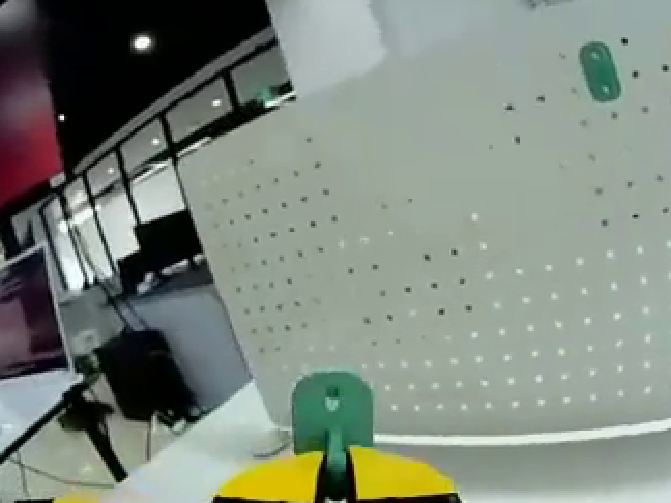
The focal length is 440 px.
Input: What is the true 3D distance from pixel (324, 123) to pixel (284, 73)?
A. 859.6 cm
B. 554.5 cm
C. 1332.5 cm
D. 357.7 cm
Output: D
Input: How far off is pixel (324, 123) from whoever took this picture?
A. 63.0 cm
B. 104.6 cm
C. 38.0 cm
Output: C
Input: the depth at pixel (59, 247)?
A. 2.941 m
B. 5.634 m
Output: B
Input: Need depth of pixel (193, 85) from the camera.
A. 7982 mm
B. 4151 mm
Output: B
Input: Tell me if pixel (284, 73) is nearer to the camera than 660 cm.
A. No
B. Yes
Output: B
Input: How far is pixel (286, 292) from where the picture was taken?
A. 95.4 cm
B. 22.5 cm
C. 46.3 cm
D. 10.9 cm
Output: C
